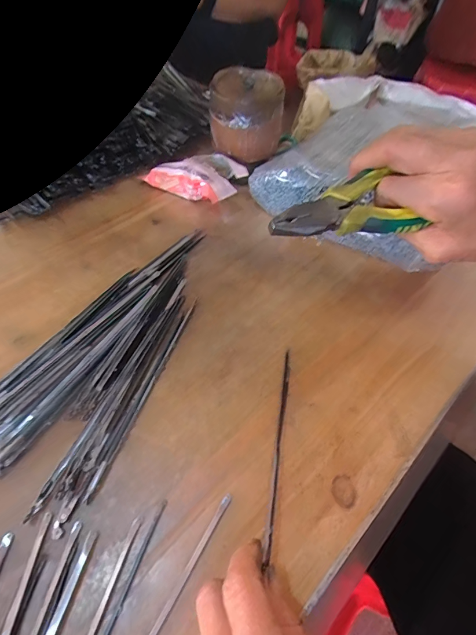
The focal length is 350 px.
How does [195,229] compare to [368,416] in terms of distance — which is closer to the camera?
[368,416]

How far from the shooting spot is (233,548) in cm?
22.4

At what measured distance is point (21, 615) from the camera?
0.665 ft

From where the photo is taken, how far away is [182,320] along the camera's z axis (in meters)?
0.329

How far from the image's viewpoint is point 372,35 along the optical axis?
6.395 feet

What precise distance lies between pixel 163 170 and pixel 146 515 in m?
0.374

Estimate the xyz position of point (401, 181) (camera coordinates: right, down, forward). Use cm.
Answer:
(10.8, -9.0, 22.8)

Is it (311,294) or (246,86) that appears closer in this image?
(311,294)

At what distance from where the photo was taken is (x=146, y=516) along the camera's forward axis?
9.13 inches

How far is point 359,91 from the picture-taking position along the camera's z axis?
557 mm

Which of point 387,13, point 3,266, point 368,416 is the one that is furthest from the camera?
point 387,13

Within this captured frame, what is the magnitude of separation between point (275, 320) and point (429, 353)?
0.485ft

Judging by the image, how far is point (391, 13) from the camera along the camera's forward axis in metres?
1.920

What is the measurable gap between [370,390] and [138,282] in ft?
0.788

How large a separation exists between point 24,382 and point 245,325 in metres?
0.190

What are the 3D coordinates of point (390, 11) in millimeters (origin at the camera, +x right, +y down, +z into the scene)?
(848, -1698, 1922)

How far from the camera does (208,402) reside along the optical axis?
11.06 inches

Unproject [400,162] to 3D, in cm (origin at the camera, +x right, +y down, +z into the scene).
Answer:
(10.6, -10.1, 22.5)

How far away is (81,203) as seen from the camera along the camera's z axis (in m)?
0.430

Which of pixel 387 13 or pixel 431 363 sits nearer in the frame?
pixel 431 363

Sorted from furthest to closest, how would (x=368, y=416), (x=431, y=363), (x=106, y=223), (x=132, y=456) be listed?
(x=106, y=223) → (x=431, y=363) → (x=368, y=416) → (x=132, y=456)

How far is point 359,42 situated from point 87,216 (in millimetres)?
2376

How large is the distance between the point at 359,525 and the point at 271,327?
169 millimetres
